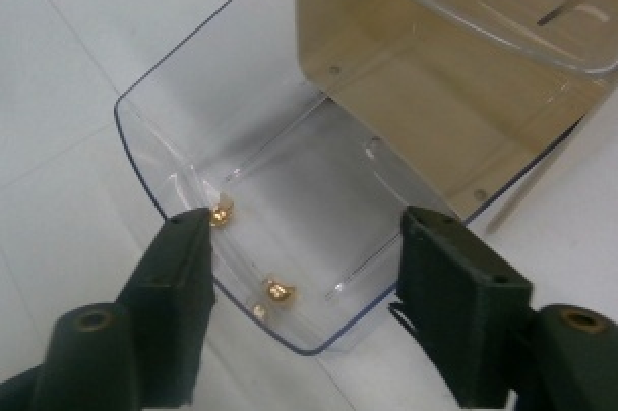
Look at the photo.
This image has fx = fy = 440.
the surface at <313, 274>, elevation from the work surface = 0.000m
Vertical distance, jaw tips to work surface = 0.081m
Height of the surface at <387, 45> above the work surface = 0.018m
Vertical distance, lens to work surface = 0.184m
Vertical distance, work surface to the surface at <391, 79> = 0.017m
